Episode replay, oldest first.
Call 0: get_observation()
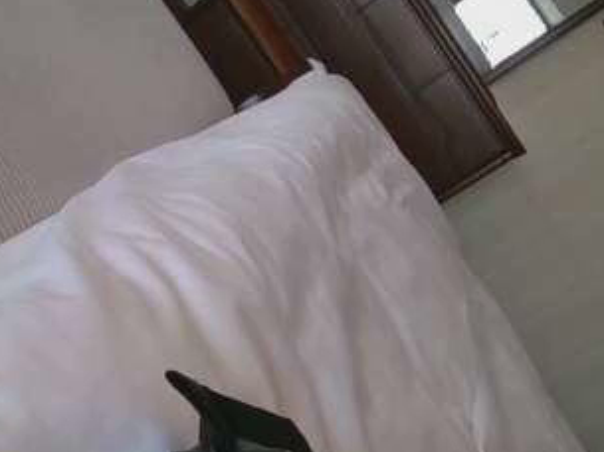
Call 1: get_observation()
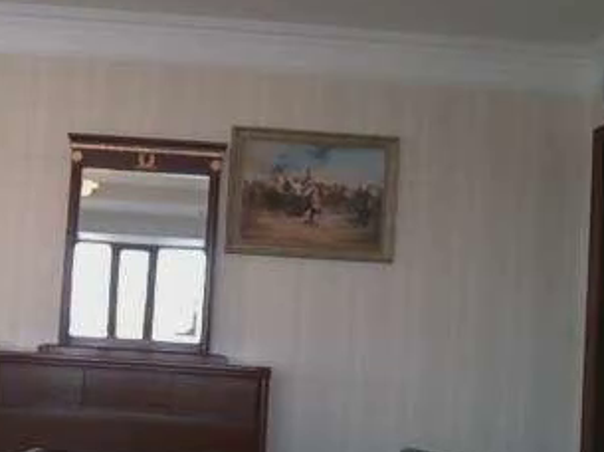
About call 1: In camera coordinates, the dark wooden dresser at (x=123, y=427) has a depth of 3.06 meters.
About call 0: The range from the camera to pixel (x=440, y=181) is 3.06 meters.
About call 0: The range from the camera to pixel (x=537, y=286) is 3.58 meters.
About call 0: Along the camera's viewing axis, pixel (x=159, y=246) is 0.40 meters out.
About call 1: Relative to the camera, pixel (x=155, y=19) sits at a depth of 3.74 meters.
